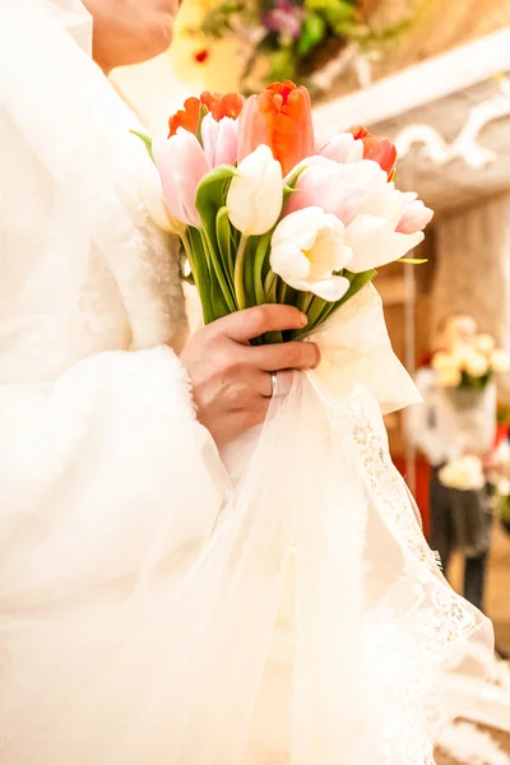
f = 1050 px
I'm about to grab the bouquet of tulips at pixel column 281, row 204. How wide is it in meters? Leave out the unit.
0.212
I'm about to grab the orange tulip at pixel column 278, row 124. How wide is it in meters? Leave out the unit.
0.054
Work out how far the orange tulip at pixel column 278, row 124 is from the camera's viewpoint. In meters, please. Leave out the unit.
0.773
The green leaf at pixel column 208, row 217 — depth in meters? Leave out the unit.
0.790
Find the depth of the bouquet of tulips at pixel column 281, row 204. In meters, please. Leave out the unit.
0.756
